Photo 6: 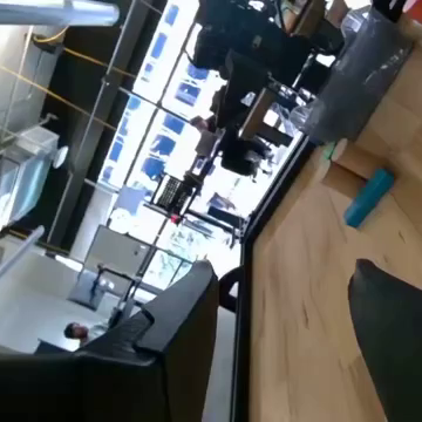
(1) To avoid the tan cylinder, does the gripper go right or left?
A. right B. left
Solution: B
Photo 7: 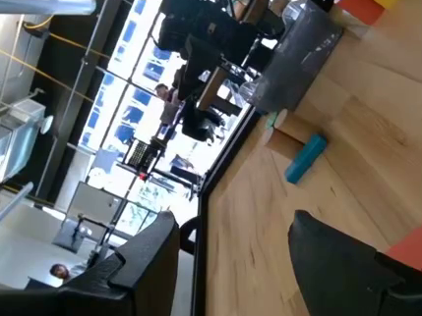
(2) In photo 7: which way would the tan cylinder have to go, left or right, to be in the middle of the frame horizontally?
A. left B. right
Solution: A
